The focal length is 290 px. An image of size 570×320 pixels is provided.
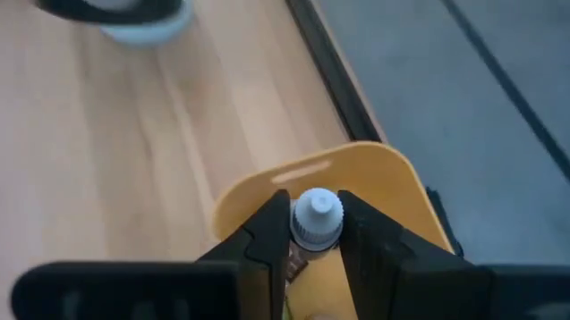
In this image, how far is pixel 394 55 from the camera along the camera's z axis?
4.716 ft

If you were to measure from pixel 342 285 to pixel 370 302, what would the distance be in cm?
18.8

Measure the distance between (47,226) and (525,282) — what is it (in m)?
0.321

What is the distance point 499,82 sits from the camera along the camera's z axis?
4.706ft

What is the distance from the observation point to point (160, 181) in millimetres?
270

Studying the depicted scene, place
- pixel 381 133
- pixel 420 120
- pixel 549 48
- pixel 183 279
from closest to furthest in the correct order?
pixel 183 279 → pixel 381 133 → pixel 420 120 → pixel 549 48

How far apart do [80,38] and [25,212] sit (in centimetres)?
18.9

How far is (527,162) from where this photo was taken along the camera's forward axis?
128.9 cm

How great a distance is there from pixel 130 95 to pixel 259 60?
14.0 cm

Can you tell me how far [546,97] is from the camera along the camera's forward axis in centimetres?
142.3

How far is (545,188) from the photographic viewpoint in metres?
1.251

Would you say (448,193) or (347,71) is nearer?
(347,71)

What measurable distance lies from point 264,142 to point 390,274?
23.5cm

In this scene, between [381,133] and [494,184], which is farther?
[494,184]

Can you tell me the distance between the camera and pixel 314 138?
295 millimetres

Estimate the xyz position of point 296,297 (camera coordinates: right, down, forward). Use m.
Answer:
(0.010, 0.114, 0.241)

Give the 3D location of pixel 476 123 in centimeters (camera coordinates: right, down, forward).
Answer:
(88.9, -16.8, 134.0)

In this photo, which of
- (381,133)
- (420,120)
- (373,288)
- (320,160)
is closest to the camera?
(373,288)

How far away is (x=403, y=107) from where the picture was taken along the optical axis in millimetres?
1338

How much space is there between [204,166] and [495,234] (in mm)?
1309

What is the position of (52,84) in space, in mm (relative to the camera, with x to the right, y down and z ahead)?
(-238, -77, 294)

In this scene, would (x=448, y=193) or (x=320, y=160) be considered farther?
(x=448, y=193)

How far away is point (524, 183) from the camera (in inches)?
49.22
